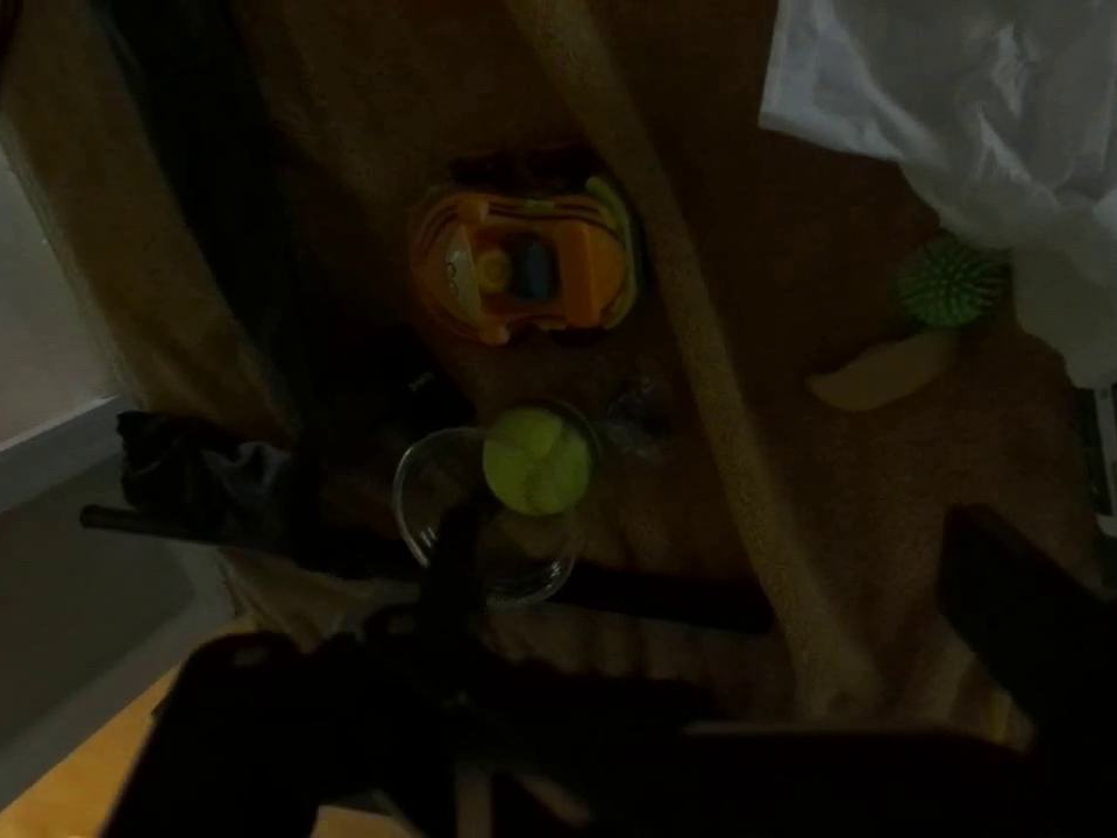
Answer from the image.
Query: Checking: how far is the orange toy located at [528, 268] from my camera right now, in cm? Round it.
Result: 40
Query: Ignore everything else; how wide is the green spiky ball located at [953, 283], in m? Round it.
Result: 0.04
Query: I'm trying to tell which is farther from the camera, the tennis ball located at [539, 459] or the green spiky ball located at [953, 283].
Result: tennis ball
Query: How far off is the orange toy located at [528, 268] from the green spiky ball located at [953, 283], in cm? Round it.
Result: 18
